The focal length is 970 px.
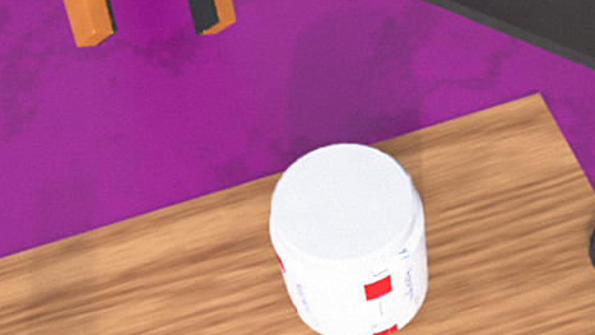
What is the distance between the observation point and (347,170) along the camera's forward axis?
0.562 metres

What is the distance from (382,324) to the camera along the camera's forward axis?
1.923 ft

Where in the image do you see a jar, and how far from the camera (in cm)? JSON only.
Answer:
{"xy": [351, 241], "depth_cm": 53.5}

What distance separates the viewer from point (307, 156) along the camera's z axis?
0.571m

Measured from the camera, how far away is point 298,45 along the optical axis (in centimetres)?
75.7

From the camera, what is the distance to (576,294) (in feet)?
1.985
